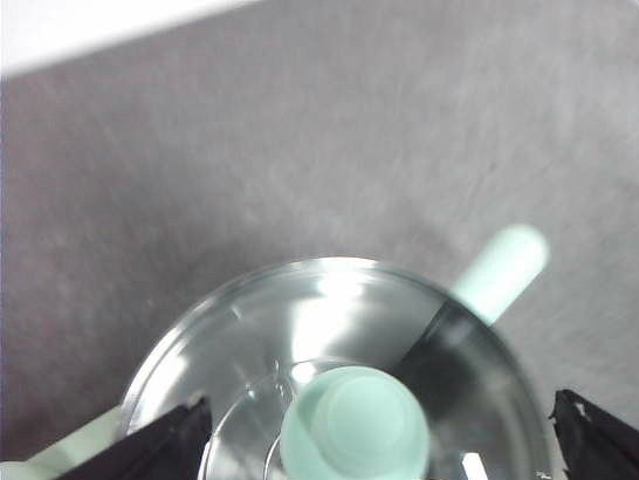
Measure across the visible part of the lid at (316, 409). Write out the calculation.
Physical size ≈ 15.3 cm
Edge pixels: (123, 409), (537, 409)
Apparent size = 537 − 123 = 414 px
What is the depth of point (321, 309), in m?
0.230
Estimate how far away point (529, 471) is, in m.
0.204
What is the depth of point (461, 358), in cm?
22.7
